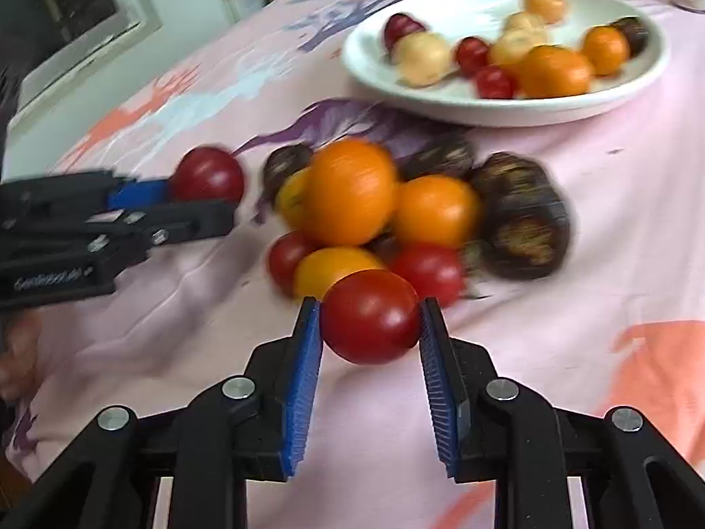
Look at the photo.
In the picture, does the path from the big orange at (352, 183) to the white plate at (458, 11) go down or up?
Up.
Which horizontal direction in the frame leads the white plate at (458, 11) to the big orange at (352, 183)?
Left.
Is the big orange at (352, 183) narrow enough for a 1.7 centimeters grip? (yes/no)
No.
Suppose the big orange at (352, 183) doesn't move. Would the white plate at (458, 11) have to travel farther from the camera or closer to the camera to reach it?
Closer.
